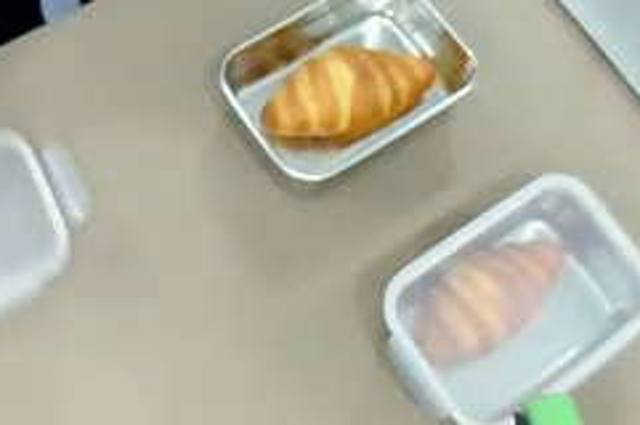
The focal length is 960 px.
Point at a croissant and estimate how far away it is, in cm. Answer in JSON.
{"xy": [346, 94], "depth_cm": 72.5}
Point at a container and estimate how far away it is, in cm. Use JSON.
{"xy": [606, 296], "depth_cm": 70.6}
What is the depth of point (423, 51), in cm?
78.4
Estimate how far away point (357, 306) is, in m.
0.71
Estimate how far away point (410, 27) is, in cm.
78.2
